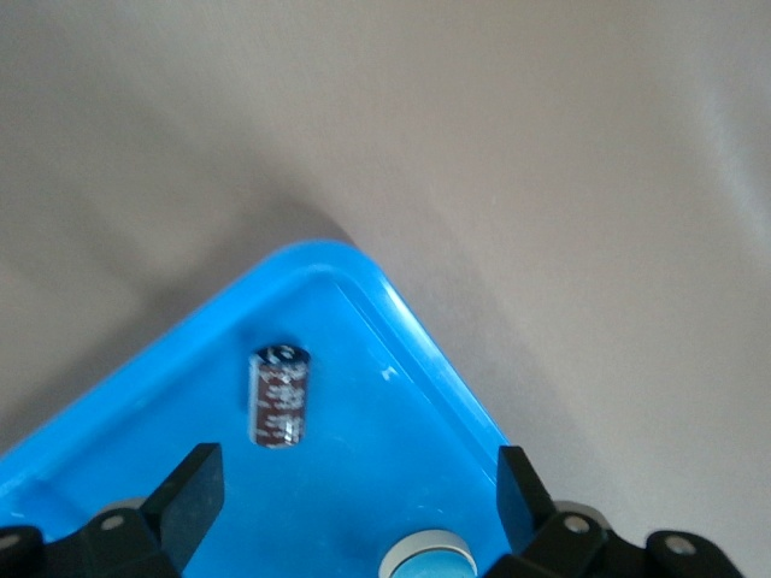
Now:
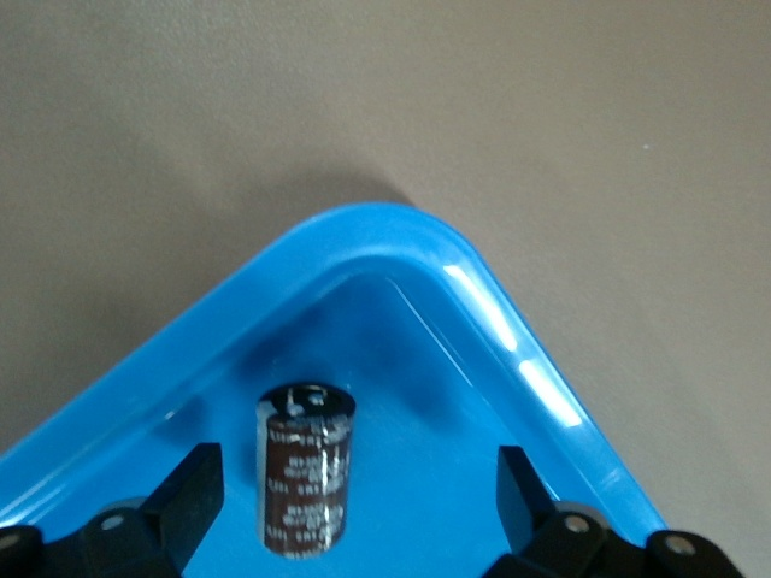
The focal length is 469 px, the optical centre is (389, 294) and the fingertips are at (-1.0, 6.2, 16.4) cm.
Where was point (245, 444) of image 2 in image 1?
[240, 383]
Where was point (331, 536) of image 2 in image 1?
[297, 435]
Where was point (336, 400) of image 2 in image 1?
[298, 354]
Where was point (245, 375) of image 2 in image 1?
[241, 339]
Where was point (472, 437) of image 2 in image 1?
[390, 386]
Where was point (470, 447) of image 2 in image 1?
[389, 391]
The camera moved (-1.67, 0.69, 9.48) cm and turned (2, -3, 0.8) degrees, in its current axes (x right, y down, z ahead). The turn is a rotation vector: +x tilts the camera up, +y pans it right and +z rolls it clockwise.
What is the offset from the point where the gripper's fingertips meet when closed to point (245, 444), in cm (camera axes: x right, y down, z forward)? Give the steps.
Match in image 1: (240, 383)
Lens distortion: small
With the camera's turn undone = (240, 383) rotated by (-2, 3, -0.8) degrees = (267, 401)
Shift in y = 401 - 444 = -43 px
Pixels from centre = 401 - 294 = 107 px
Depth = (focal length × move down - pixels from centre × move ahead) / shift = (469 × 0.69 - 107 × 9.48) / (-43) = (323.61 - 1014.36) / (-43) = -690.75 / (-43) = 16.1 cm
Right of the camera = (x - centre x) × depth / focal length = (245 - 389) × 16.1 / 469 = -4.9 cm
Down from the camera = (y - centre y) × depth / focal length = (444 - 294) × 16.1 / 469 = 5.1 cm
Offset = (right, down, depth) - fingertips = (-4.9, 5.1, 16.1) - (-1.0, 6.2, 16.4) = (-3.9, -1.1, -0.3) cm
Is that point where the fingertips would close? maybe
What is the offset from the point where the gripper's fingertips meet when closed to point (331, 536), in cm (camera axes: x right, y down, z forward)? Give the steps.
Match in image 1: (297, 435)
Lens distortion: small
With the camera's turn undone = (297, 435) rotated by (-2, 3, -0.8) degrees = (323, 453)
Shift in y = 453 - 536 = -83 px
Pixels from centre = 453 - 294 = 159 px
Depth = (focal length × move down - pixels from centre × move ahead) / shift = (469 × 0.69 - 159 × 9.48) / (-83) = (323.61 - 1507.32) / (-83) = -1183.71 / (-83) = 14.3 cm
Right of the camera = (x - centre x) × depth / focal length = (331 - 389) × 14.3 / 469 = -1.8 cm
Down from the camera = (y - centre y) × depth / focal length = (536 - 294) × 14.3 / 469 = 7.4 cm
Offset = (right, down, depth) - fingertips = (-1.8, 7.4, 14.3) - (-1.0, 6.2, 16.4) = (-0.8, 1.2, -2.1) cm
Is that point where the fingertips would close? maybe
